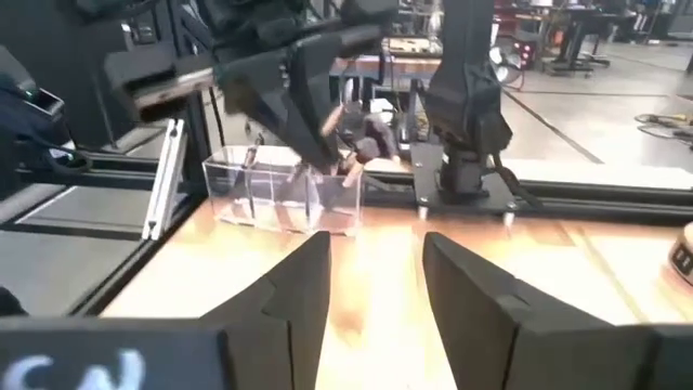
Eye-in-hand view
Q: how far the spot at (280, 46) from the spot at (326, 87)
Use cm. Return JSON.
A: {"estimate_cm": 3.9}
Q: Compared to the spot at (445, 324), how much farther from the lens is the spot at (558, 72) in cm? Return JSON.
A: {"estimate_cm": 473.8}
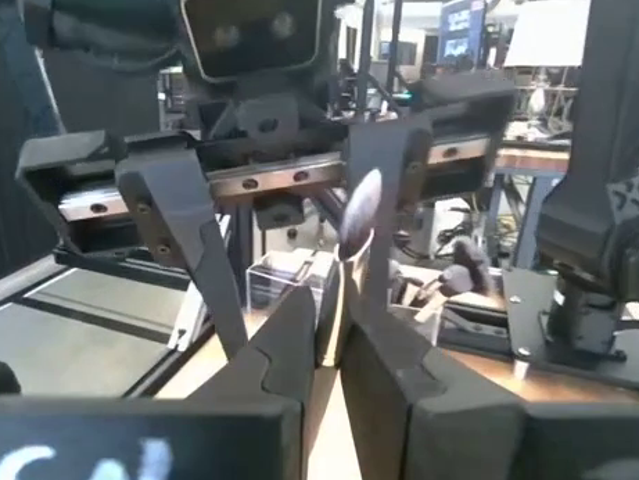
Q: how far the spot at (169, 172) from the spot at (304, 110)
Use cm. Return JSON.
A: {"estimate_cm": 5.8}
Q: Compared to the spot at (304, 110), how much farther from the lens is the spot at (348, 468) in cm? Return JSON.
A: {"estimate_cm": 15.1}
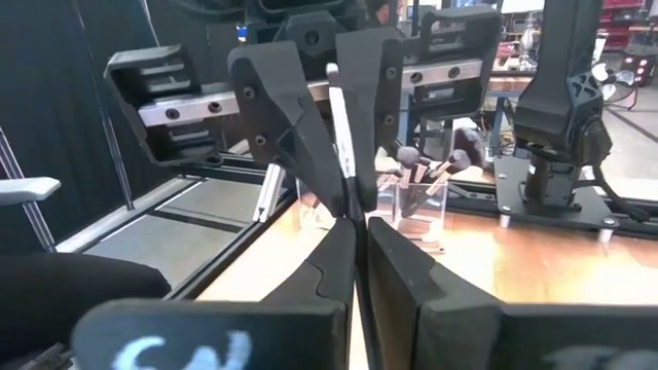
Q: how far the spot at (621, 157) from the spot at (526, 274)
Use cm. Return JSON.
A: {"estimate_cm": 322.5}
